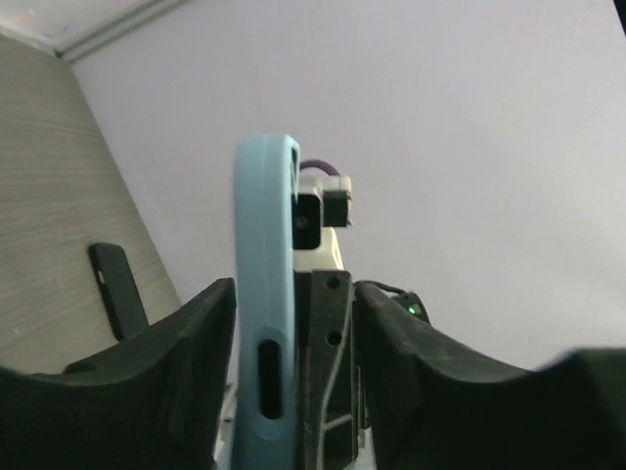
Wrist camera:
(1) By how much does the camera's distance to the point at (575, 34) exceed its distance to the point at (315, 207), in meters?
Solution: 0.502 metres
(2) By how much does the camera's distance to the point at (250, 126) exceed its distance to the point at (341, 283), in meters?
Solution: 0.562 metres
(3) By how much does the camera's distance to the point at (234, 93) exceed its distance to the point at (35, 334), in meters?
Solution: 0.329 metres
